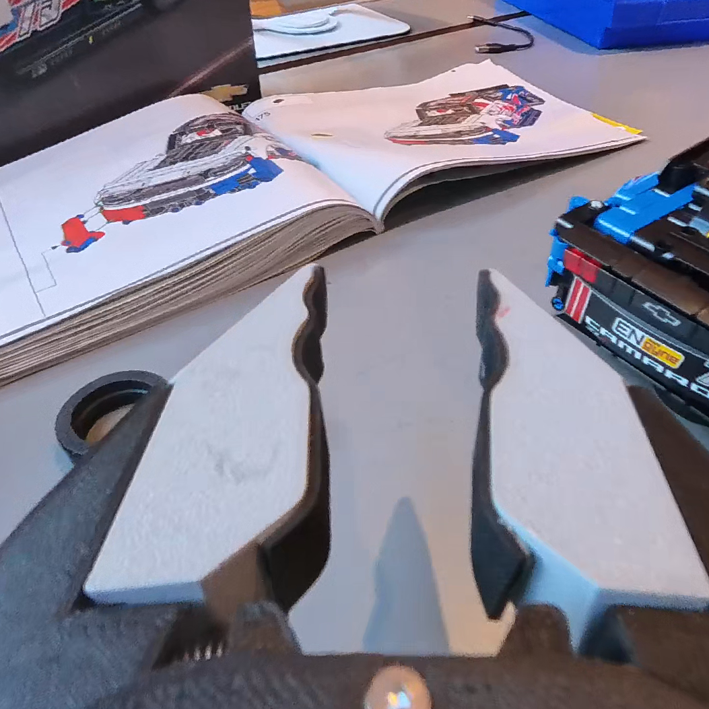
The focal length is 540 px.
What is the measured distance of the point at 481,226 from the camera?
323 mm

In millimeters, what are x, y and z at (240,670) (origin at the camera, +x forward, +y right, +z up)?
(55, -10, -30)

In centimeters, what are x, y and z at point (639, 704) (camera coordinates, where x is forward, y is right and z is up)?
(4.9, 2.6, -3.2)

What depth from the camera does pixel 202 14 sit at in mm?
387

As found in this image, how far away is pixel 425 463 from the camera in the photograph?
0.210m

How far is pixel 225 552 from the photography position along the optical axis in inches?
2.76

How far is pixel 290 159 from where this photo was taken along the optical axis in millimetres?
331

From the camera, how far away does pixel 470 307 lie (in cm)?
27.1

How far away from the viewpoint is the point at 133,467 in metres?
0.082

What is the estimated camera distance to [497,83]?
485 millimetres

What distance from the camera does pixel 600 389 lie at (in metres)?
0.089

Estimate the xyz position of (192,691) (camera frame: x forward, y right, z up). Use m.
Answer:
(0.054, -0.014, -0.031)
